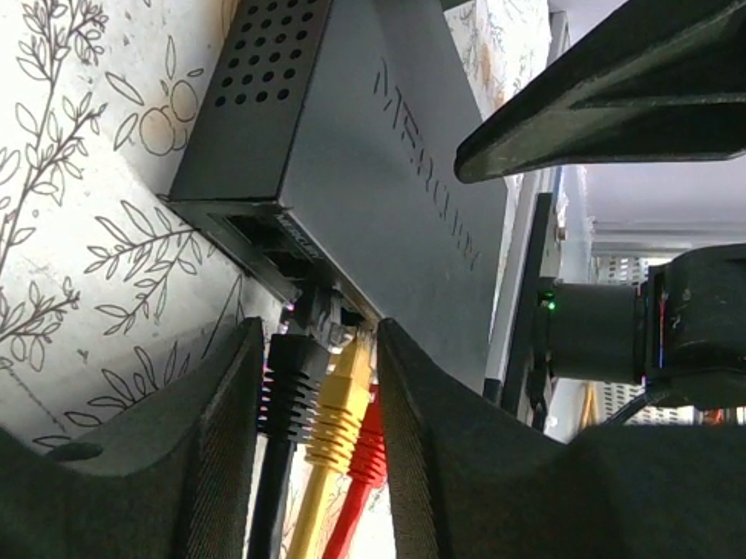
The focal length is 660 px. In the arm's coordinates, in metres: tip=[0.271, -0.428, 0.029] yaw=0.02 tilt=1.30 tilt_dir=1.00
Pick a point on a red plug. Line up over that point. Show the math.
Red plug: at (368, 449)
Going straight down, the gripper lands at: (319, 324)
Error right in the image ≈ 0.018 m
Error up in the image ≈ -0.032 m
Image right, in the arm's axes = (cos(yaw), sin(yaw)) = (cos(0.02), sin(0.02)) = (1.000, 0.020)
Image up, in the arm's axes = (-sin(yaw), cos(yaw)) = (-0.020, 1.000)
Move = error right × image right + error up × image up = 0.018 × (1.000, 0.020) + (-0.032) × (-0.020, 1.000) = (0.019, -0.032) m
Target = tip + move = (0.271, -0.428) + (0.019, -0.032) = (0.290, -0.460) m
Length of the move = √(0.019² + (-0.032)²) = 0.037 m
Lined up before the move (within 0.02 m)? 0.037 ≥ 0.02, so no
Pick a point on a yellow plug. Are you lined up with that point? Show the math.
Yellow plug: at (346, 386)
Going straight down, the gripper lands at: (319, 324)
Error right in the image ≈ 0.004 m
Error up in the image ≈ -0.014 m
Image right, in the arm's axes = (cos(yaw), sin(yaw)) = (cos(0.02), sin(0.02)) = (1.000, 0.020)
Image up, in the arm's axes = (-sin(yaw), cos(yaw)) = (-0.020, 1.000)
Move = error right × image right + error up × image up = 0.004 × (1.000, 0.020) + (-0.014) × (-0.020, 1.000) = (0.004, -0.014) m
Target = tip + move = (0.271, -0.428) + (0.004, -0.014) = (0.275, -0.442) m
Length of the move = √(0.004² + (-0.014)²) = 0.015 m
Lined up (within 0.02 m)? 0.015 < 0.02, so yes
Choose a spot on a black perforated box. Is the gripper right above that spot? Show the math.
Black perforated box: at (319, 189)
Going straight down, the gripper lands at: (319, 324)
Error right in the image ≈ -0.019 m
Error up in the image ≈ 0.027 m
Image right, in the arm's axes = (cos(yaw), sin(yaw)) = (cos(0.02), sin(0.02)) = (1.000, 0.020)
Image up, in the arm's axes = (-sin(yaw), cos(yaw)) = (-0.020, 1.000)
Move = error right × image right + error up × image up = -0.019 × (1.000, 0.020) + 0.027 × (-0.020, 1.000) = (-0.020, 0.027) m
Target = tip + move = (0.271, -0.428) + (-0.020, 0.027) = (0.251, -0.401) m
Length of the move = √((-0.020)² + 0.027²) = 0.034 m
Lined up (within 0.02 m)? 0.034 ≥ 0.02, so no
